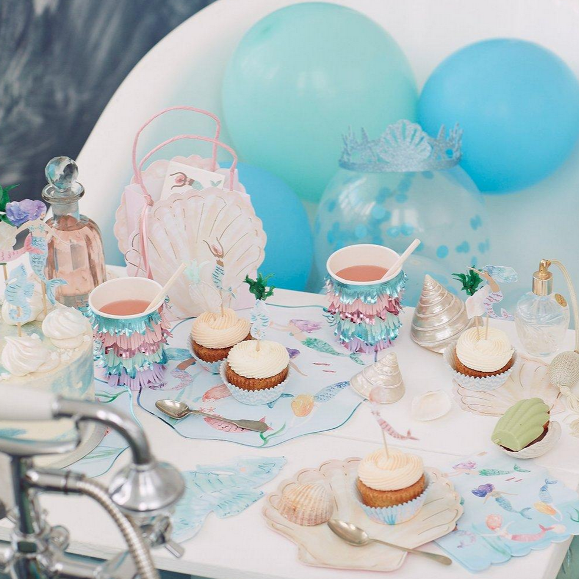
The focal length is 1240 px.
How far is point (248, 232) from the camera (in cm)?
163.2
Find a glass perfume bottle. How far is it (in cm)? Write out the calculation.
Pixel: (72, 235)
Opposite edges: (59, 156), (82, 305)
Apparent size = √((82 - 59)² + (305 - 156)²) = 151 px
Real size ≈ 19.3 cm
Depth = focal length · real size / apparent size = 1240 · 19.3 / 151 = 158.5 cm
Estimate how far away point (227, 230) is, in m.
1.624
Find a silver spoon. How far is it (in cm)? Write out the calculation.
Pixel: (365, 539)
Opposite edges: (327, 525), (451, 562)
Apparent size = √((451 - 327)² + (562 - 525)²) = 129 px
Real size ≈ 13.2 cm
Depth = focal length · real size / apparent size = 1240 · 13.2 / 129 = 126.9 cm
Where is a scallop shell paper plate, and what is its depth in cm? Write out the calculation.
Pixel: (350, 511)
Opposite edges: (265, 520), (456, 520)
Apparent size = 456 - 265 = 191 px
Real size ≈ 19.8 cm
Depth = focal length · real size / apparent size = 1240 · 19.8 / 191 = 128.5 cm
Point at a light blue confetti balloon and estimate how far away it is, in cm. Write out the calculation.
Pixel: (405, 221)
Opposite edges: (317, 214), (488, 230)
Apparent size = √((488 - 317)² + (230 - 214)²) = 172 px
Real size ≈ 25.9 cm
Depth = focal length · real size / apparent size = 1240 · 25.9 / 172 = 186.7 cm
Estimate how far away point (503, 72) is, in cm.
192.9
